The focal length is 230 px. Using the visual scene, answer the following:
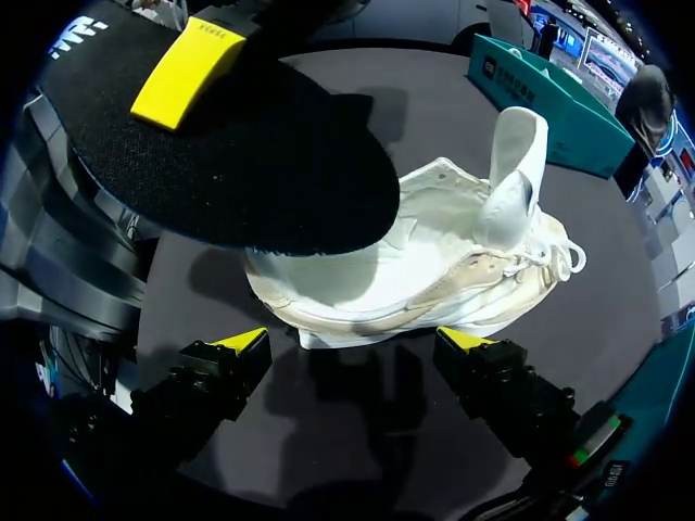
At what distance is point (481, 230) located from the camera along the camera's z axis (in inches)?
3.40

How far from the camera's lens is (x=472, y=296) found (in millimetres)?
118

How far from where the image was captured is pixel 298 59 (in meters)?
0.553

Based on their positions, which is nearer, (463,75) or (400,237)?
(400,237)

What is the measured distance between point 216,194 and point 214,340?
19.7 cm

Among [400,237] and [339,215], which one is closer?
[339,215]

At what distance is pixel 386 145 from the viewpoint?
0.296 m

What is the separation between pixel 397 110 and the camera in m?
0.342

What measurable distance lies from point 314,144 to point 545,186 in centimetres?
36.1

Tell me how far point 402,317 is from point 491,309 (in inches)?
3.14

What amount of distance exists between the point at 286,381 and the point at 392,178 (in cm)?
18.2

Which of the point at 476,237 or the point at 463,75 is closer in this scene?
the point at 476,237

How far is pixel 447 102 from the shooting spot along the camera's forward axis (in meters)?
0.357

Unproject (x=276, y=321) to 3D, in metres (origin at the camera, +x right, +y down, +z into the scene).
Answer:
(-0.071, 0.067, 0.199)

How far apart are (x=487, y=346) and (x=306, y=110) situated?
122 millimetres

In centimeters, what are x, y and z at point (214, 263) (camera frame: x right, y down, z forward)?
(-15.8, 1.5, 23.1)

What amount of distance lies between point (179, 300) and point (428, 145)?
385 mm

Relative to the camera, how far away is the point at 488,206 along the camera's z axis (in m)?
0.078

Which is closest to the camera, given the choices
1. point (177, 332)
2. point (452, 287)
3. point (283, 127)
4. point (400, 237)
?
point (283, 127)

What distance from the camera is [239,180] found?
0.212ft

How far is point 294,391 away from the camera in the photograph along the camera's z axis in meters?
0.169

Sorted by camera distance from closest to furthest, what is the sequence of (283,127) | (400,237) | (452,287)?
(283,127)
(452,287)
(400,237)

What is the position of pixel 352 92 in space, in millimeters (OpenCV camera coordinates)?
(-1, -314, 384)
